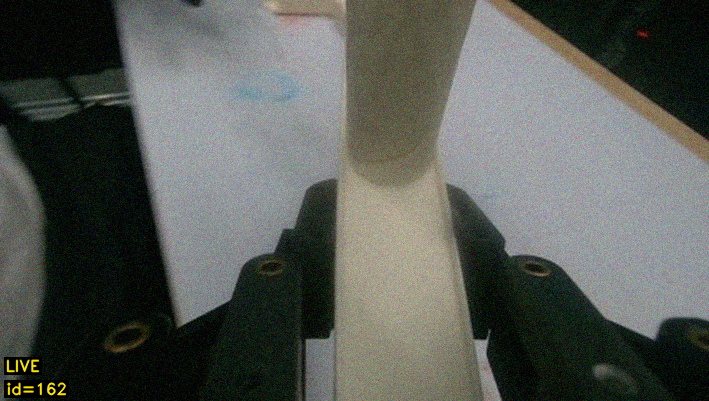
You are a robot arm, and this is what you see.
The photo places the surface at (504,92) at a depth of 38.8 centimeters.
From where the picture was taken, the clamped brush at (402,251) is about 8.4 centimeters away.
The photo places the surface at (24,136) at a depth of 30.0 centimeters.
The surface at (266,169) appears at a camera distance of 26.1 centimeters.
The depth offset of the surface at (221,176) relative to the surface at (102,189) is -4.2 centimeters.
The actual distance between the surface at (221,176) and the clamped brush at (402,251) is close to 19.6 centimeters.
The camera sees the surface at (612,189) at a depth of 31.7 centimeters.
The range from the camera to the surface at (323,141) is 29.0 centimeters.
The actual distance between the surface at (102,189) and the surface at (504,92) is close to 39.1 centimeters.
